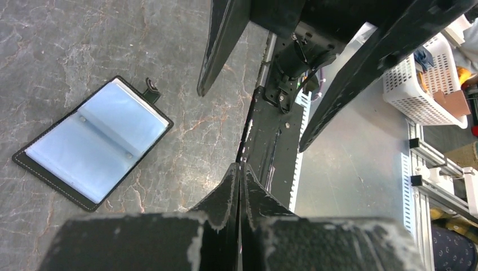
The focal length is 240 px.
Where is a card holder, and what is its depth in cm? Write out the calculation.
Pixel: (85, 153)
Endpoints: (73, 110), (126, 176)
Apparent size = sqrt((126 - 73)^2 + (176 - 110)^2) = 85 px
Physical size: about 10.5 cm
Depth = focal length * physical size / apparent size = 240 * 10.5 / 85 = 29.6 cm
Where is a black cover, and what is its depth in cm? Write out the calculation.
Pixel: (20, 158)
Endpoints: (50, 186), (138, 91)
Apparent size = sqrt((138 - 50)^2 + (186 - 91)^2) = 129 px
Physical size: about 15.7 cm
Depth = focal length * physical size / apparent size = 240 * 15.7 / 129 = 29.2 cm
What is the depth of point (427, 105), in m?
0.626
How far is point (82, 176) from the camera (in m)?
0.288
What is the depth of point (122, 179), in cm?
31.0
